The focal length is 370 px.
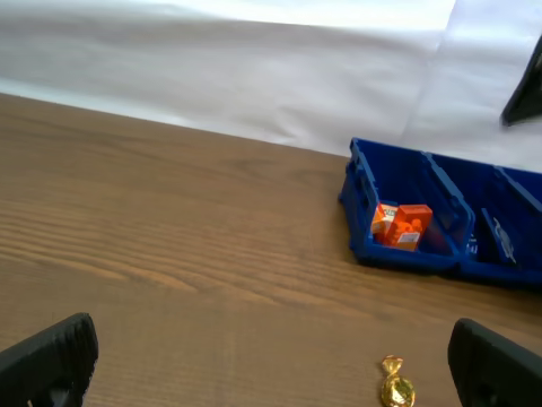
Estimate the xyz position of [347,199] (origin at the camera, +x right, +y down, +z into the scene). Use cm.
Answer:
(9.6, -0.5, 46.5)

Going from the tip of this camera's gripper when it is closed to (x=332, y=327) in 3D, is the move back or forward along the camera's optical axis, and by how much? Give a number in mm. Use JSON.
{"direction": "forward", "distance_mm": 221}

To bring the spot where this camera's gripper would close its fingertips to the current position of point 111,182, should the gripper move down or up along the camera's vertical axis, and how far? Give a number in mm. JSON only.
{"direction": "up", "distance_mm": 61}

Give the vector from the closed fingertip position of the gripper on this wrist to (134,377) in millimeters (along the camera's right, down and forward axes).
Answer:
(-92, 83, 151)

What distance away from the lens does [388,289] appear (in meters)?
0.37

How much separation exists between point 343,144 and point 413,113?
116 millimetres

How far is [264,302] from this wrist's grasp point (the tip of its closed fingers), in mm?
236

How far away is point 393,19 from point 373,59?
0.182ft

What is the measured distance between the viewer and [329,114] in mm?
580

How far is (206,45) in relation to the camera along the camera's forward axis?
1.763 feet

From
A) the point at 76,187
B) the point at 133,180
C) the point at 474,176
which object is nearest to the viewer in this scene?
the point at 76,187

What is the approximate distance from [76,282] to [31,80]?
446 millimetres

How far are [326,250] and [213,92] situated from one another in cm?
32.0

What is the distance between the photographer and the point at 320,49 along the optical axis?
1.728 ft

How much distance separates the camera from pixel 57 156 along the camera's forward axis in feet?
1.52

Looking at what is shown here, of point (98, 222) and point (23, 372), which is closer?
point (23, 372)

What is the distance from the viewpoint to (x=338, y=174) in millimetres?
570

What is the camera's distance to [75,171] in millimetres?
443

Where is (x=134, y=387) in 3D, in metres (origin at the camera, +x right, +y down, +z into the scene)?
(-0.091, 0.123, 0.242)

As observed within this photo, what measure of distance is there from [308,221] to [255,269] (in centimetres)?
11.5

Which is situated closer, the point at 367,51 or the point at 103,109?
the point at 367,51

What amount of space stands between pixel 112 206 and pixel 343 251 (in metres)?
0.26

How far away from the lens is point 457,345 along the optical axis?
88 mm

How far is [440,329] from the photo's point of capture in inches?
13.32

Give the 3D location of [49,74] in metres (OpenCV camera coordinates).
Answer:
(-0.355, -0.207, 0.577)

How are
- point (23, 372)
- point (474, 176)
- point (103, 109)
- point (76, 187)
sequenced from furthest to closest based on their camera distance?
point (103, 109) → point (474, 176) → point (76, 187) → point (23, 372)

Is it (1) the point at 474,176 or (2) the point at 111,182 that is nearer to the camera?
(2) the point at 111,182
